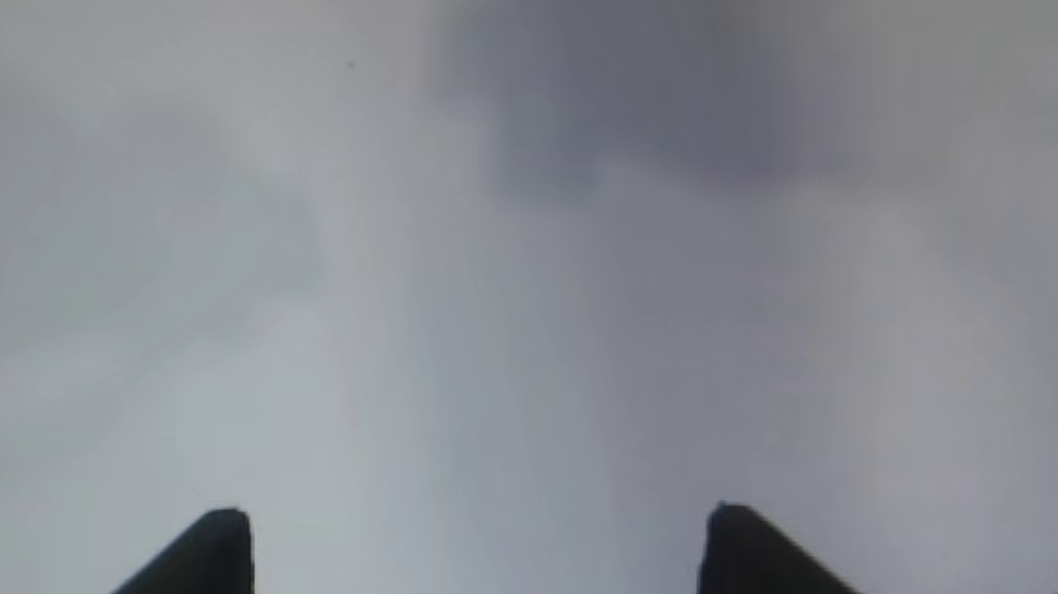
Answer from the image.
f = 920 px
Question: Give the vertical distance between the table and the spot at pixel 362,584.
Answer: 0.0 inches

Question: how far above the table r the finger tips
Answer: 5.1 inches

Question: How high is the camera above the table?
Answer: 9.6 inches

